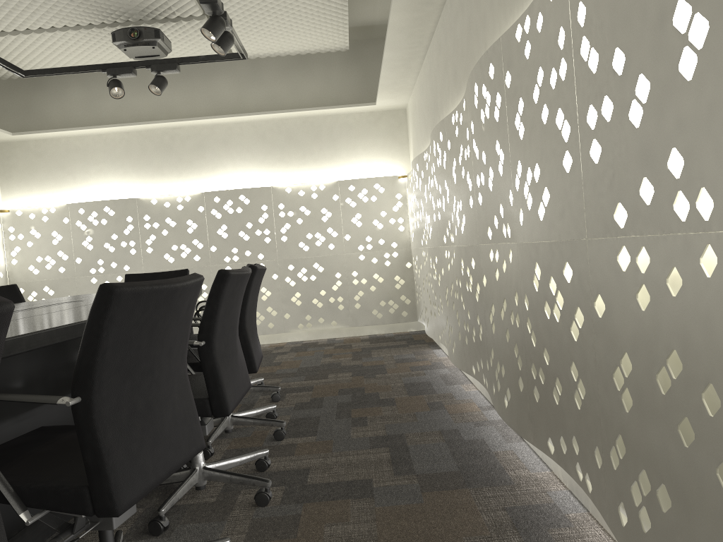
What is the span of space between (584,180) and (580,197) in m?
0.05

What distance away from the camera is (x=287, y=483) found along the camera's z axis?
2.15 meters

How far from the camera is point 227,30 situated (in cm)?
338

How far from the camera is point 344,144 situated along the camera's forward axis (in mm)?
5664

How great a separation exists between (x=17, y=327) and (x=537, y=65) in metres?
1.51

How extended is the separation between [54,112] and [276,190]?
84.0 inches

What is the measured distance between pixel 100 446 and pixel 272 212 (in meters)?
4.44

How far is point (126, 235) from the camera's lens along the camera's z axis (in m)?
5.52

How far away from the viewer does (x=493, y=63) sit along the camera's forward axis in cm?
206

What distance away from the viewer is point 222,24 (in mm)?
3098

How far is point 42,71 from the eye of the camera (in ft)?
13.1

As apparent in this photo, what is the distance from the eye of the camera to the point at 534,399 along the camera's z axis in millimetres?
1950

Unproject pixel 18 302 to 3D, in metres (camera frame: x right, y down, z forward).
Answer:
(-1.97, 0.18, 3.59)

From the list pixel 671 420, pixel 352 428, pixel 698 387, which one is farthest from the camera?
pixel 352 428

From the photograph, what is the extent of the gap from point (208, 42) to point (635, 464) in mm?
4570

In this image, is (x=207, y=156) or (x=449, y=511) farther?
(x=207, y=156)

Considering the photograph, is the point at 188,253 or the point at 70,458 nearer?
the point at 70,458

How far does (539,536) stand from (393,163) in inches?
173

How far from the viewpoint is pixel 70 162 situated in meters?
5.64

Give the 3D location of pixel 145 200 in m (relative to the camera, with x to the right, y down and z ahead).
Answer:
(-1.90, -0.63, 5.52)

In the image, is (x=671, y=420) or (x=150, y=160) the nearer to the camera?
(x=671, y=420)

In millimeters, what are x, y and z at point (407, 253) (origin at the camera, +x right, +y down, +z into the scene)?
(405, -154, 5565)

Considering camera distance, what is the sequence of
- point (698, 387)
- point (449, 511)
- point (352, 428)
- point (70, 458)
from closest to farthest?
point (698, 387) → point (70, 458) → point (449, 511) → point (352, 428)
